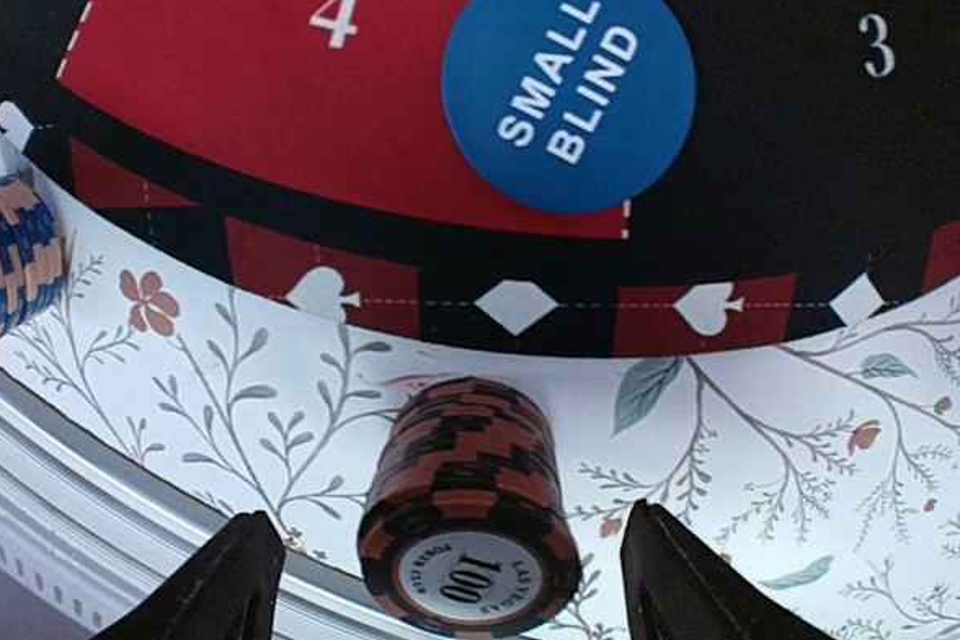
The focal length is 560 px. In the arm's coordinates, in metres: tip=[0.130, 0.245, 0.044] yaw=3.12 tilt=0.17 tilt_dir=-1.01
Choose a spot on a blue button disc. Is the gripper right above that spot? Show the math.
Blue button disc: at (570, 72)
Spot straight below the gripper: (448, 540)
Gap right in the picture ≈ 0.022 m
Gap up in the picture ≈ 0.080 m
Picture right, in the arm's axes = (cos(yaw), sin(yaw)) = (cos(3.12), sin(3.12)) = (-1.000, 0.022)
Picture up, in the arm's axes = (-sin(yaw), cos(yaw)) = (-0.022, -1.000)
Move = gap right × picture right + gap up × picture up = 0.022 × (-1.000, 0.022) + 0.080 × (-0.022, -1.000) = (-0.024, -0.080) m
Target = tip + move = (0.130, 0.245) + (-0.024, -0.080) = (0.106, 0.165) m
Distance to move = √((-0.024)² + (-0.080)²) = 0.084 m
Lined up (within 0.02 m)? 0.084 ≥ 0.02, so no
